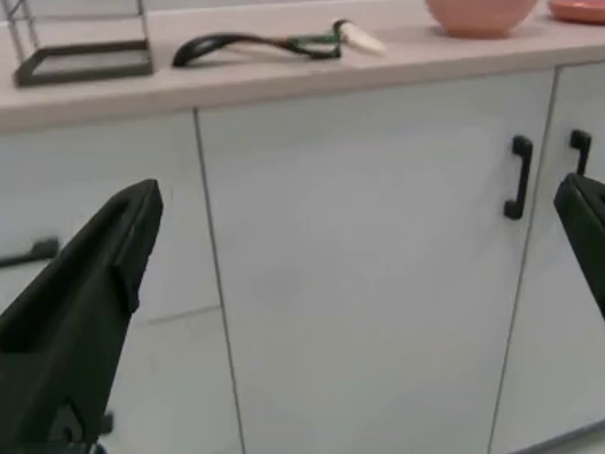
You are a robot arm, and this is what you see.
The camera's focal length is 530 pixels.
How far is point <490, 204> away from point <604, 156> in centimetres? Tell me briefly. About 17.5 centimeters, straight-line.
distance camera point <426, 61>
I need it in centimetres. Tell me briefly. I'd estimate 50.2 centimeters.
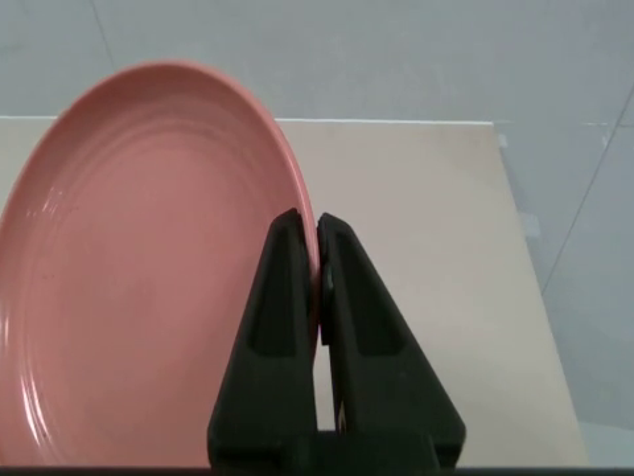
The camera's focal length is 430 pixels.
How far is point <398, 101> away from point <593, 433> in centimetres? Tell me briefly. About 93.2 centimeters, straight-line.
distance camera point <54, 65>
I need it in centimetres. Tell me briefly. I'd estimate 72.2 centimeters.
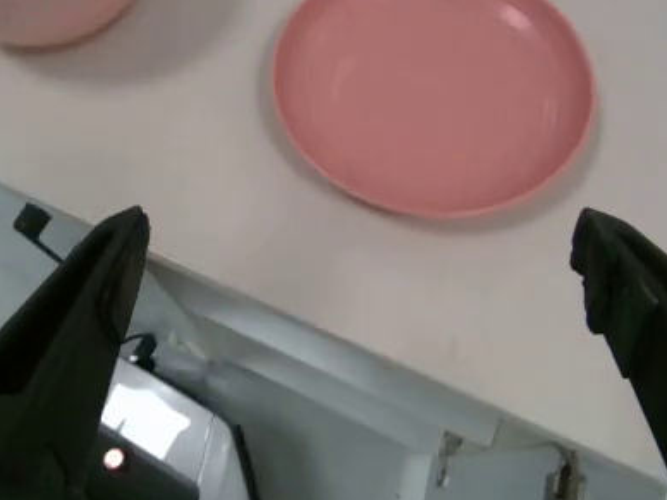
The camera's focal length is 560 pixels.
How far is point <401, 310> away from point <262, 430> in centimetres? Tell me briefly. About 79.5 centimeters, straight-line.
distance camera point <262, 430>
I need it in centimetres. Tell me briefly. I'd estimate 99.7 centimeters.
